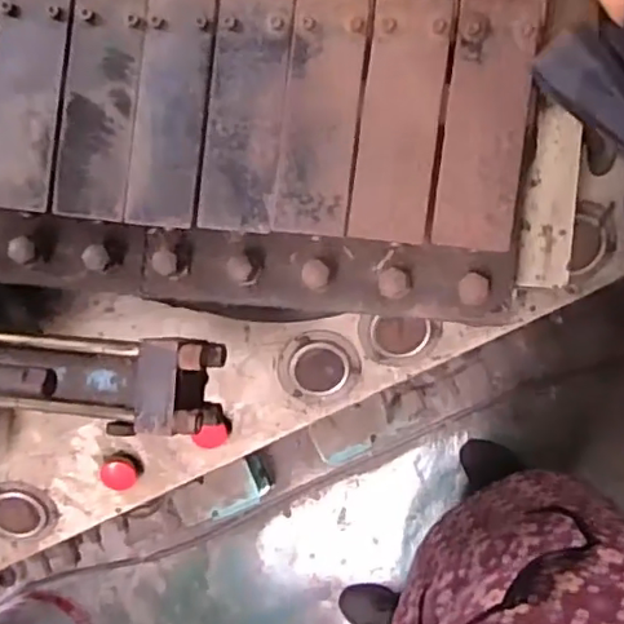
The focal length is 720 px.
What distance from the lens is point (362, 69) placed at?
1.466 ft

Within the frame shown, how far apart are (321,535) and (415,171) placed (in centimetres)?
124.7

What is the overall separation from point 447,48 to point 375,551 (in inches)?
50.01

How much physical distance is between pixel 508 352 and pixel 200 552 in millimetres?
801

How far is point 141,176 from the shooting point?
0.47 metres

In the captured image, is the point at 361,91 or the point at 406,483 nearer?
the point at 361,91

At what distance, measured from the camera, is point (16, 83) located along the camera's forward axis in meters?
0.47

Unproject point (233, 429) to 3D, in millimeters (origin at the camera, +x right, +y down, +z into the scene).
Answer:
(-90, 136, 823)

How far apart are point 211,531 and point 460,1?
1.31 metres

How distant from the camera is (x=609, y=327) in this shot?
140.4 cm

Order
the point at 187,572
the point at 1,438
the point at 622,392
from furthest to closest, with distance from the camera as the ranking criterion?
the point at 187,572 > the point at 622,392 > the point at 1,438

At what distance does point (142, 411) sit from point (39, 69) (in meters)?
0.23

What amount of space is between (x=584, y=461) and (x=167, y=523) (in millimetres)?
889

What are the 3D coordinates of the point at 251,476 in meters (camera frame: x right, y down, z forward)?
(-0.118, 0.324, 1.405)

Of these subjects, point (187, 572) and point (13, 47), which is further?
point (187, 572)

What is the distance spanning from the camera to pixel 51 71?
0.47 meters

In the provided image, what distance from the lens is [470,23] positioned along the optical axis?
0.43 meters

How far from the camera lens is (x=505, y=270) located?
465 mm

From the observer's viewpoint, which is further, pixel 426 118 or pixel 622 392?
pixel 622 392

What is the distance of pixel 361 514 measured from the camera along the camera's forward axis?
1.54 meters

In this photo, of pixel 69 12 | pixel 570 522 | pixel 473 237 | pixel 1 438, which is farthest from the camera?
pixel 1 438

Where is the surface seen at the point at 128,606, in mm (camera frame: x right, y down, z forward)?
(-421, 680, 1635)

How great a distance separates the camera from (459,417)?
147.4cm
